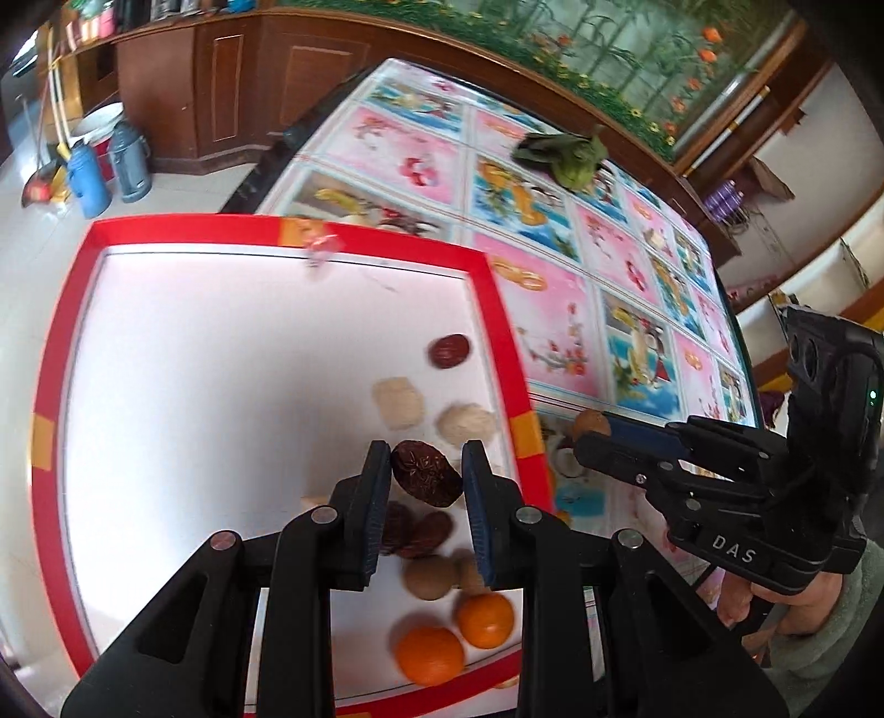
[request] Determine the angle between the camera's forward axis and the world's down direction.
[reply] 36 deg
